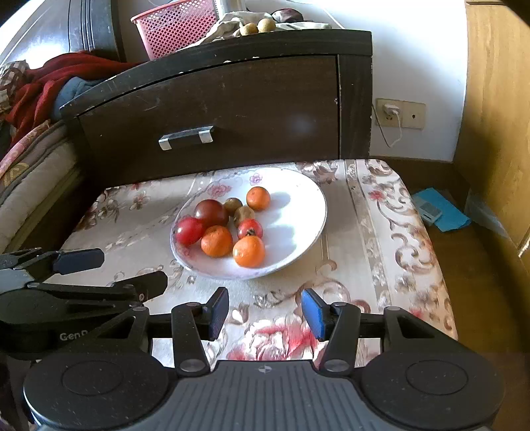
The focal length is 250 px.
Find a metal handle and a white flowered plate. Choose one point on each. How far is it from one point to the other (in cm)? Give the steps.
Metal handle: at (205, 132), depth ≈ 32.6 cm
White flowered plate: at (293, 222), depth ≈ 28.8 cm
Gap in the image plane ≈ 18.0 cm
Depth gap = 32.6 − 28.8 = 3.8 cm
Straight-line distance = √(gap in the image plane² + depth gap²) = √(18.0² + 3.8²) = 18.4 cm
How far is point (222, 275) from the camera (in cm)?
23.0
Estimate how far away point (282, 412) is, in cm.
3.9
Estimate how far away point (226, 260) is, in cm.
26.8
